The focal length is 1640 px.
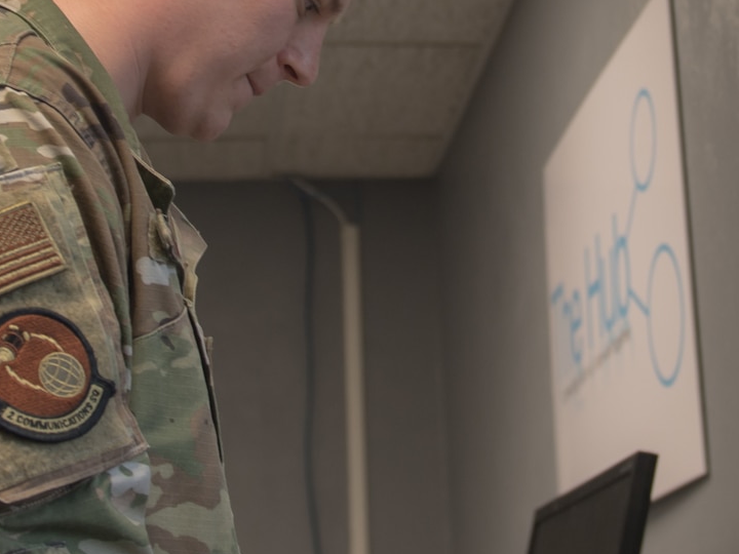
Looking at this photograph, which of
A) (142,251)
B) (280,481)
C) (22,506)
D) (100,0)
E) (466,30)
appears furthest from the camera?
(280,481)

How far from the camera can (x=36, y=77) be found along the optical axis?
92 cm

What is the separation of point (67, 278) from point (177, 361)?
0.41 feet

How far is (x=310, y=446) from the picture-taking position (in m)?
4.12

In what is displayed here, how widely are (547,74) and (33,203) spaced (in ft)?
7.48

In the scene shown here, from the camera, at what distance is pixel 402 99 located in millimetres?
3807

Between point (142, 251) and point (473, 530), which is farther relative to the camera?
point (473, 530)

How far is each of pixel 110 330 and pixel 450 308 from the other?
3253 mm

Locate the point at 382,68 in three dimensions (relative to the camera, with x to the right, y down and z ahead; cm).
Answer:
(3, -46, 364)

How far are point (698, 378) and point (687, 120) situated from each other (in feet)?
1.14

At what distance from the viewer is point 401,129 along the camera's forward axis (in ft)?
13.1

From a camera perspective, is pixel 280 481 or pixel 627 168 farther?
pixel 280 481

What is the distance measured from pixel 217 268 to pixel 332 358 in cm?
37

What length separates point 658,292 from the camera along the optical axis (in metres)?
2.26

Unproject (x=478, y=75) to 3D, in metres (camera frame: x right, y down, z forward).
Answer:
(0.25, -0.45, 3.69)

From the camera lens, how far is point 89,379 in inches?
30.7

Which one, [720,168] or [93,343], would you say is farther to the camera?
[720,168]

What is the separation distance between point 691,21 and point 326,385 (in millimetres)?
2165

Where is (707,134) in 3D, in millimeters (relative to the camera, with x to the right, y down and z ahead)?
(433, -182, 2080)

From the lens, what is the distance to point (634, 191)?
2384 mm

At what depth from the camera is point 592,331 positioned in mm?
2608

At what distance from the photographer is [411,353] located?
4195mm

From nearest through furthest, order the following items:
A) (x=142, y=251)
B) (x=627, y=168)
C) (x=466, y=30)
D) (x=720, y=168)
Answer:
(x=142, y=251)
(x=720, y=168)
(x=627, y=168)
(x=466, y=30)
